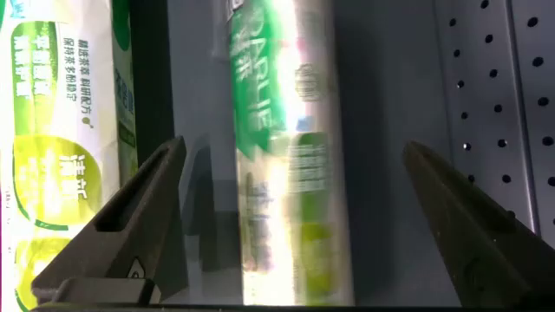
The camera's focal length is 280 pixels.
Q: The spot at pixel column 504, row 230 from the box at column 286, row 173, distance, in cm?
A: 7.5cm
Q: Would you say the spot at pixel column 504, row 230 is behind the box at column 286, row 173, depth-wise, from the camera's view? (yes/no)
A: no
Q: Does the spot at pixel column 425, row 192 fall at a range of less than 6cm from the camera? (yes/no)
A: no
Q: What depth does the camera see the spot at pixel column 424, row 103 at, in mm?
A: 246mm
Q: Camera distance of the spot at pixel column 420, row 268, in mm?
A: 224mm
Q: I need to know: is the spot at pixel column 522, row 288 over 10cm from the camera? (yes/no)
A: no
